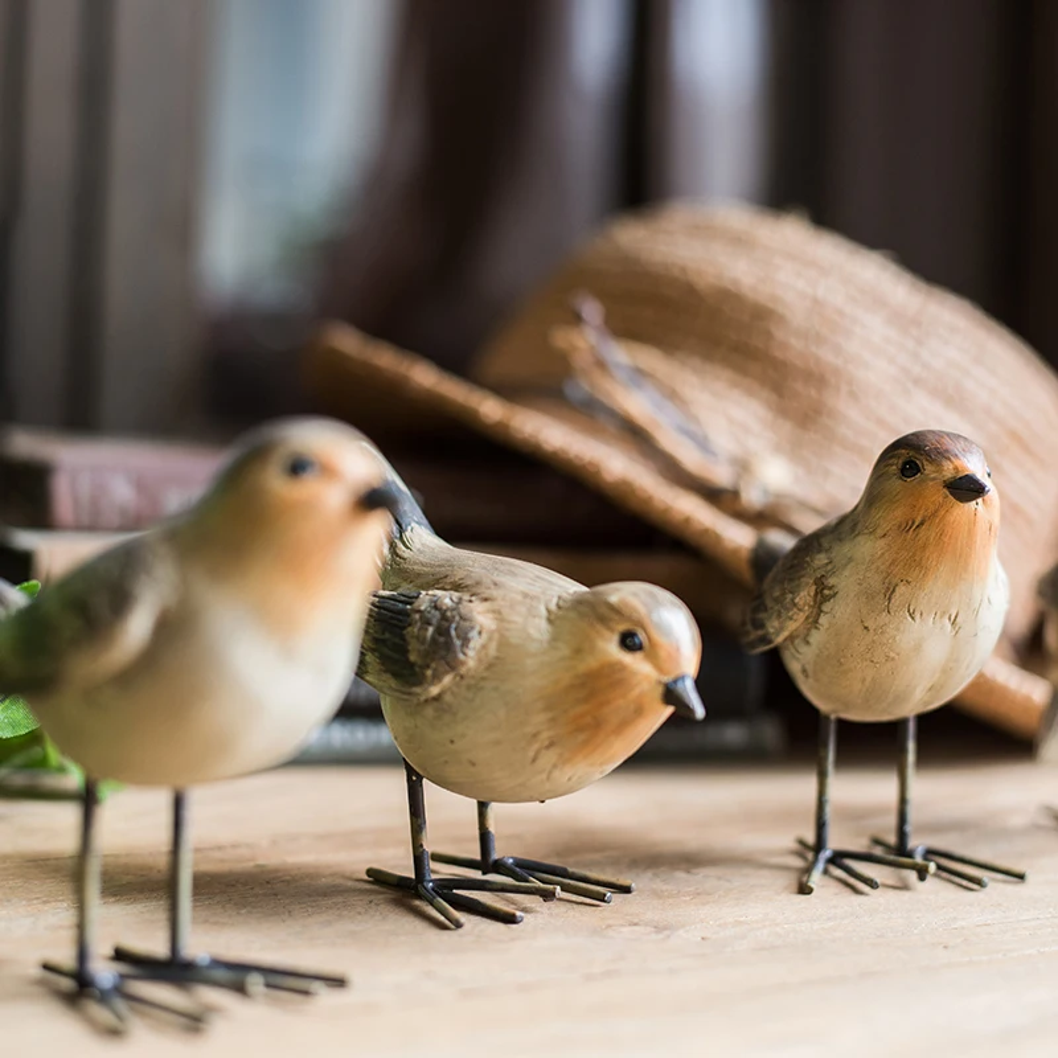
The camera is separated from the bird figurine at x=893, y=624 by 549 millimetres.
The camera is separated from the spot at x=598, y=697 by 501 millimetres.
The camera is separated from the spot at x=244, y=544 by 458 millimetres.
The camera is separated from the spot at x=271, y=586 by 459 millimetres.
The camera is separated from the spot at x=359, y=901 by 552 millimetres.
